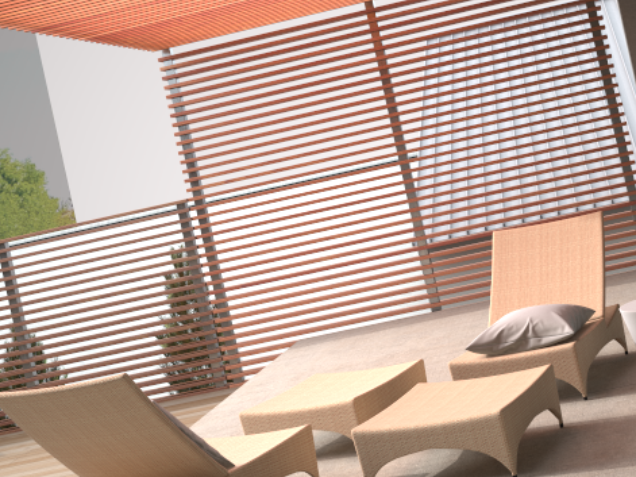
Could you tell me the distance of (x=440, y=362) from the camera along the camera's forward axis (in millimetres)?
7978

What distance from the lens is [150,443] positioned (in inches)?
192

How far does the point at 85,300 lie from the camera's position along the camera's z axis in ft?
36.8

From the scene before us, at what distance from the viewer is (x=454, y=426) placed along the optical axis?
16.4ft

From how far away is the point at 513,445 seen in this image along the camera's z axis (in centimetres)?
495

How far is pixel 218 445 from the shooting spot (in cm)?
570

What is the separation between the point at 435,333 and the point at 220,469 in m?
4.51

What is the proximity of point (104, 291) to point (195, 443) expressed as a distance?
44.4ft

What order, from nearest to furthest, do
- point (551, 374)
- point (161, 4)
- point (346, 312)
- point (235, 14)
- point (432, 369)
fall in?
point (551, 374)
point (432, 369)
point (161, 4)
point (235, 14)
point (346, 312)

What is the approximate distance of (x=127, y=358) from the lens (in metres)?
11.2

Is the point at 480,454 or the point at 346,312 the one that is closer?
the point at 480,454

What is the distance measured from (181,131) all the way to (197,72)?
0.55 m

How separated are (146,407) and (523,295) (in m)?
2.83

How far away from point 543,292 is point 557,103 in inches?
354

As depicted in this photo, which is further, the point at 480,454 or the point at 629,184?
the point at 629,184

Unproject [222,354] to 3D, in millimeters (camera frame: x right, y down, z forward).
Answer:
(-907, 1107, 11867)

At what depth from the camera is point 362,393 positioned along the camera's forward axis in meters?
5.98

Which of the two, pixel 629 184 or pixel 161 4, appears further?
pixel 629 184

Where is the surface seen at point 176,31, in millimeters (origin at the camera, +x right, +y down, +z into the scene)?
(-1156, -1694, 9859)

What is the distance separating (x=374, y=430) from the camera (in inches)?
204

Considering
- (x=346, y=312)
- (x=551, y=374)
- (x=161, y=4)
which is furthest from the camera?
(x=346, y=312)

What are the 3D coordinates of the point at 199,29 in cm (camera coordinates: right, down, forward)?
(-98, -173, 993)

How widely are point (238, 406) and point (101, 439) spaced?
3319 mm
